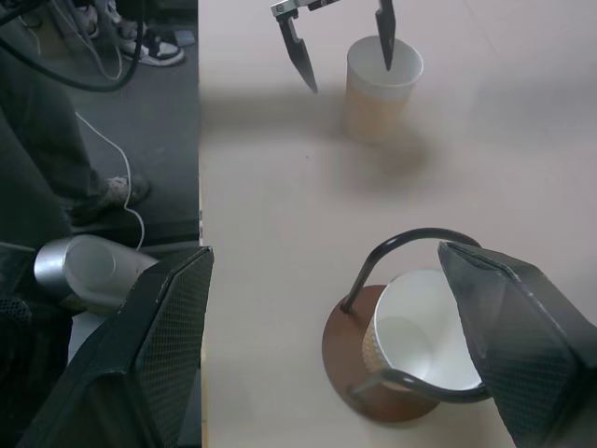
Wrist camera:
depth excess of the spot at (x=70, y=320) over the spot at (x=395, y=424):
13.8 cm
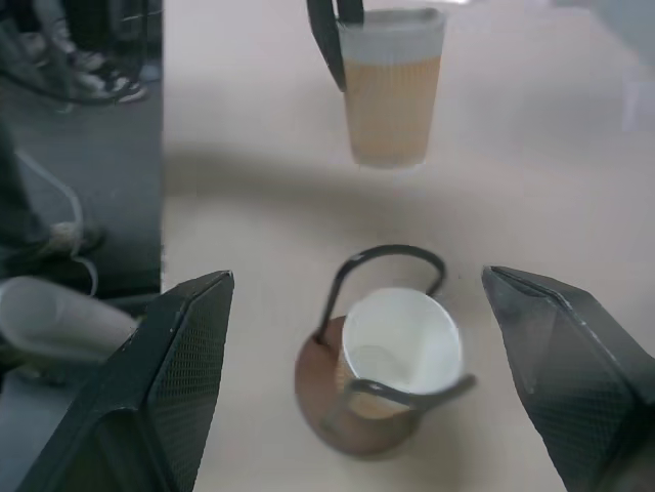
depth excess of the spot at (x=183, y=234) over the spot at (x=550, y=320):
29.8 cm
